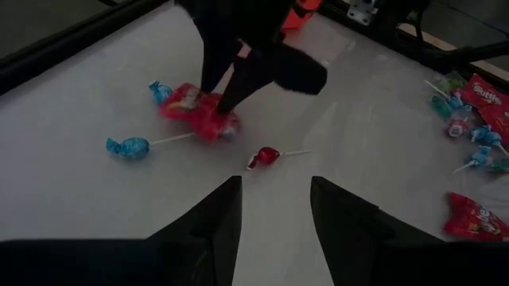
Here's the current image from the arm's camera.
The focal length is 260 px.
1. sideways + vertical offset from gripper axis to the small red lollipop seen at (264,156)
Left 0.002 metres, down 0.050 metres.
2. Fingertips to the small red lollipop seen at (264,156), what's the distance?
0.168 metres.
